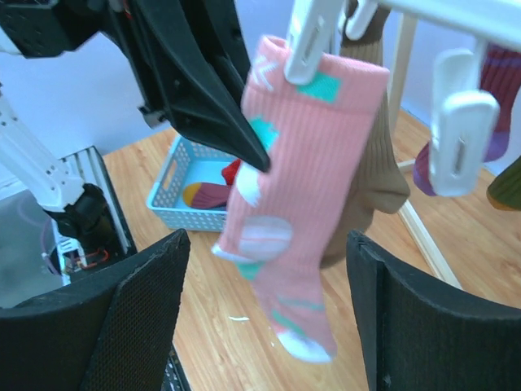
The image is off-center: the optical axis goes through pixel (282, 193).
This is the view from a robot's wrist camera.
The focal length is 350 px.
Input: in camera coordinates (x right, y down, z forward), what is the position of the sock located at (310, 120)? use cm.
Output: 1.6, -4.2, 20.1
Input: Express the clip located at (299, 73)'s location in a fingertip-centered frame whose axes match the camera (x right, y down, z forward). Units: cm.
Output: 1.4, -8.1, 3.0
